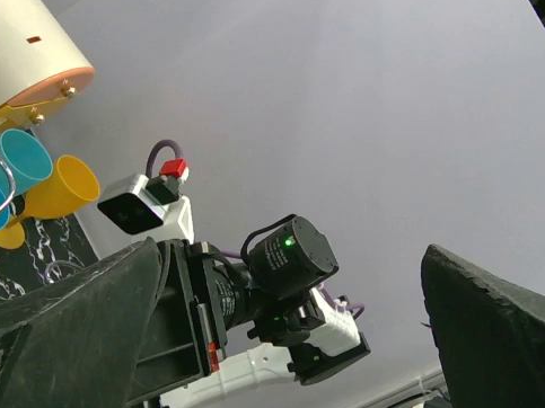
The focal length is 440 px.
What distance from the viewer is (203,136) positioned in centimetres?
89.8

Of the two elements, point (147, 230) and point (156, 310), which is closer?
point (156, 310)

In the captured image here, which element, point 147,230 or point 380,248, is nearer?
point 147,230

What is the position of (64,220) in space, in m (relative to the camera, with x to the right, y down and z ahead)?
(-0.406, 0.032, 0.883)

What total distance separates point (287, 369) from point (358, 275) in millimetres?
291

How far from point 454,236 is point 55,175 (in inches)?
26.49

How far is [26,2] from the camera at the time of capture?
65.6 centimetres

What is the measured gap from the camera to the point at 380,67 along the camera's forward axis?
0.798 m

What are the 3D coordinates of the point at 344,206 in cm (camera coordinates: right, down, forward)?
(13.8, 0.5, 83.8)

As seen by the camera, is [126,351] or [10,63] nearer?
[126,351]

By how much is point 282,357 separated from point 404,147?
43.4 centimetres

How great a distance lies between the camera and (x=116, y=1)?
944mm

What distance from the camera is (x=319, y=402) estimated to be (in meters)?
0.879

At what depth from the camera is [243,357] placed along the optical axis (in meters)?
0.628

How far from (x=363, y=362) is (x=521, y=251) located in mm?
358

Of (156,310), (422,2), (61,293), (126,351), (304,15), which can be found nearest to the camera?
(61,293)

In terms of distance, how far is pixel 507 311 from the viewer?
88 mm

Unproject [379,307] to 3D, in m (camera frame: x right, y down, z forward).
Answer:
(0.205, 0.197, 0.840)

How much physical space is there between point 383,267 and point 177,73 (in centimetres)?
56.3

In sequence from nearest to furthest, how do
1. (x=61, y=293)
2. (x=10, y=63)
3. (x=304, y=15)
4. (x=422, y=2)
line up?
(x=61, y=293) → (x=10, y=63) → (x=422, y=2) → (x=304, y=15)

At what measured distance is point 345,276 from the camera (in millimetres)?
846

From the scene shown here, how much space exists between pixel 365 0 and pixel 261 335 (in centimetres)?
64.6

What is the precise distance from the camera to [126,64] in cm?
93.8
